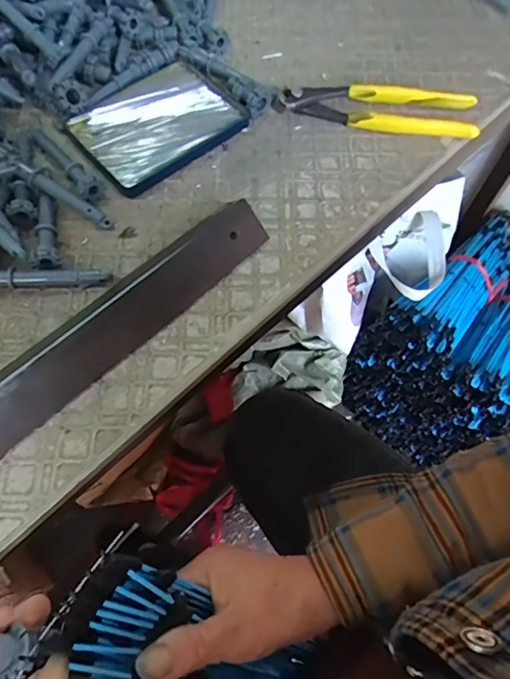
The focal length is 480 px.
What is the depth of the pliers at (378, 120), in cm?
41.5
